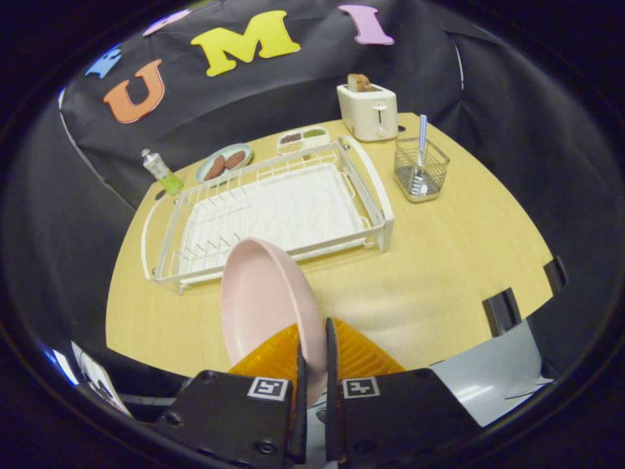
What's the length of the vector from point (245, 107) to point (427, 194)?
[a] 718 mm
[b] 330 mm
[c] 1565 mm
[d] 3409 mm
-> [a] 718 mm
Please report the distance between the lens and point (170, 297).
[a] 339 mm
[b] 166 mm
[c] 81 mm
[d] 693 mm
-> [a] 339 mm
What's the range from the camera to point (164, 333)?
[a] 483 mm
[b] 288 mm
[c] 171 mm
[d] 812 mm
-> [b] 288 mm
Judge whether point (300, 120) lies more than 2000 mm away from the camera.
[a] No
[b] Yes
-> [a] No
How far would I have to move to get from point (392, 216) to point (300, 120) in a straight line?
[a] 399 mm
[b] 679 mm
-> [b] 679 mm
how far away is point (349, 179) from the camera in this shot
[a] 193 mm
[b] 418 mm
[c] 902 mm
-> [b] 418 mm
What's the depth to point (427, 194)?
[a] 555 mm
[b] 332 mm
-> [b] 332 mm
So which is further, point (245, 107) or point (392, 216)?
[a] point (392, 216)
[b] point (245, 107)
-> [b] point (245, 107)
